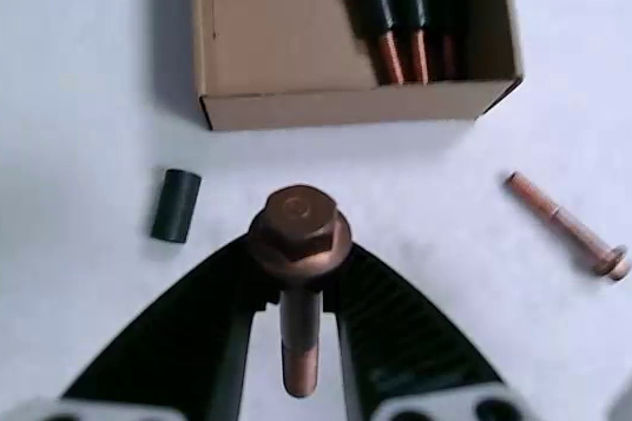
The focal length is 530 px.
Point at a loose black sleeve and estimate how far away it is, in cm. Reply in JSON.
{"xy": [175, 203], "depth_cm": 28.5}
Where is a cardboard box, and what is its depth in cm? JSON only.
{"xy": [347, 106], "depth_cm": 28.7}
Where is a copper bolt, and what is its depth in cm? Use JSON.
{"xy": [296, 225], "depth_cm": 11.3}
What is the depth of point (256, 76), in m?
0.31
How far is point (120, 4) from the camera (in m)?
0.32
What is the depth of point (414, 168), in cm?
30.4
